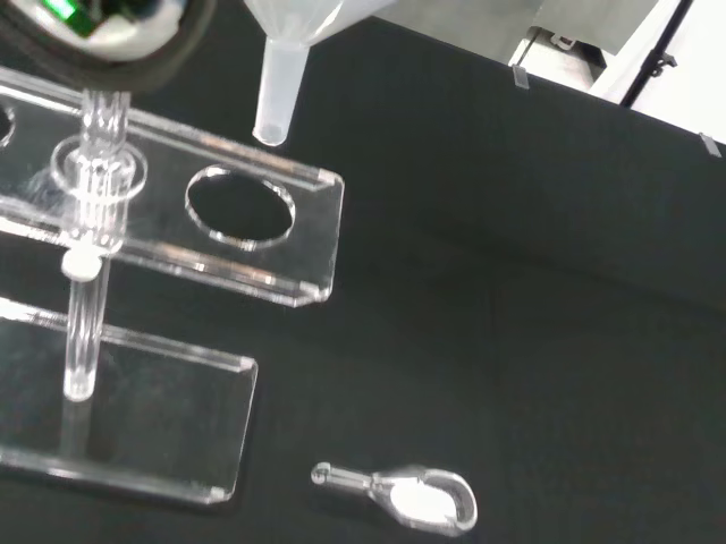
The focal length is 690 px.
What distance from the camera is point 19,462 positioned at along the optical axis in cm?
37.2

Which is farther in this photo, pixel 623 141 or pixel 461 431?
pixel 623 141

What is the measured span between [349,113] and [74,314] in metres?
0.40

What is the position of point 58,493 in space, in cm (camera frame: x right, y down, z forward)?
(-16.3, 11.7, 37.0)

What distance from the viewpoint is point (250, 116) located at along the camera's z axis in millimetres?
623

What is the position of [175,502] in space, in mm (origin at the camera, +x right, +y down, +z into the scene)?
(-106, 128, 389)

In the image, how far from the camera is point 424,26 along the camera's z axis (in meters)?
1.40

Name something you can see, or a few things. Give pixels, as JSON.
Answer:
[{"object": "funnel stem", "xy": [279, 82]}]

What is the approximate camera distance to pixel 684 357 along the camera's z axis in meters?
0.63

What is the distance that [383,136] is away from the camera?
26.70 inches

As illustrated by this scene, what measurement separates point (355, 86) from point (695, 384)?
1.411 feet

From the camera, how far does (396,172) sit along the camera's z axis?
64.9 centimetres

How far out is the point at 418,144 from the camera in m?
0.69

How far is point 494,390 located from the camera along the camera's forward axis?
524 millimetres

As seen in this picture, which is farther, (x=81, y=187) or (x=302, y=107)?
(x=302, y=107)

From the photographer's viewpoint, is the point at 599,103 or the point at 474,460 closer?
the point at 474,460

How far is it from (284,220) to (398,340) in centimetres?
13.5

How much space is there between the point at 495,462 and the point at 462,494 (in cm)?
5.0
